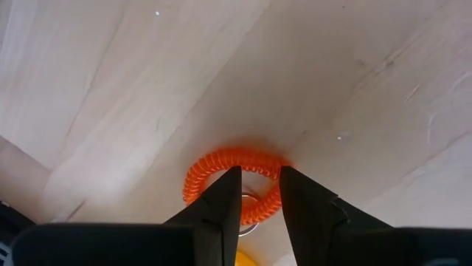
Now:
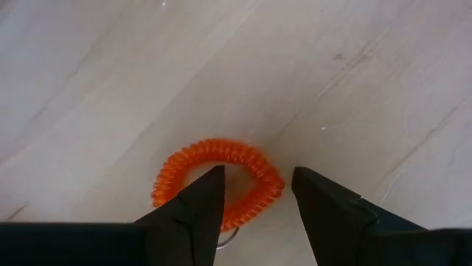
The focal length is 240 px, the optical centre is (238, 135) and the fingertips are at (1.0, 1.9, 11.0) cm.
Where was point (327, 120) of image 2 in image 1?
[344, 129]
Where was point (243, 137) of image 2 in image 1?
[262, 144]
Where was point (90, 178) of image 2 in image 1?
[131, 177]
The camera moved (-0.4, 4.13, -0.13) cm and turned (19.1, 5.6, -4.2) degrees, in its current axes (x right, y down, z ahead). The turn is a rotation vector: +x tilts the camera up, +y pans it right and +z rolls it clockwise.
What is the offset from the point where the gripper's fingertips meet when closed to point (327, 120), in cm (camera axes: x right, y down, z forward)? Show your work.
In image 1: (344, 129)
Lens distortion: small
With the camera's turn undone = (344, 129) rotated by (-19.1, -5.6, 4.2) degrees = (319, 217)
Parallax in y = 217 - 120 = 97 px
Pixels from centre = 217 - 135 = 82 px
Depth = (focal length * move down - pixels from centre * move ahead) / parallax = (240 * 4.13 - 82 * (-0.13)) / 97 = (991.2 - (-10.66)) / 97 = 1001.86 / 97 = 10.3 cm
Right of the camera = (x - centre x) * depth / focal length = (327 - 238) * 10.3 / 240 = 3.8 cm
Down from the camera = (y - centre y) * depth / focal length = (120 - 135) * 10.3 / 240 = -0.6 cm
Offset = (right, down, depth) - fingertips = (3.8, -0.6, 10.3) - (1.0, 1.9, 11.0) = (2.8, -2.5, -0.7) cm
Between the fingers? no
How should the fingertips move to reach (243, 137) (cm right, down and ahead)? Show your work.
In image 1: (262, 144)
Lens distortion: small
With the camera's turn undone = (262, 144) rotated by (-19.1, -5.6, 4.2) degrees = (235, 229)
Parallax in y = 229 - 137 = 92 px
Pixels from centre = 229 - 135 = 94 px
Depth = (focal length * move down - pixels from centre * move ahead) / parallax = (240 * 4.13 - 94 * (-0.13)) / 92 = (991.2 - (-12.22)) / 92 = 1003.42 / 92 = 10.9 cm
Right of the camera = (x - centre x) * depth / focal length = (243 - 238) * 10.9 / 240 = 0.2 cm
Down from the camera = (y - centre y) * depth / focal length = (137 - 135) * 10.9 / 240 = 0.1 cm
Offset = (right, down, depth) - fingertips = (0.2, 0.1, 10.9) - (1.0, 1.9, 11.0) = (-0.8, -1.8, -0.1) cm
Between the fingers? maybe
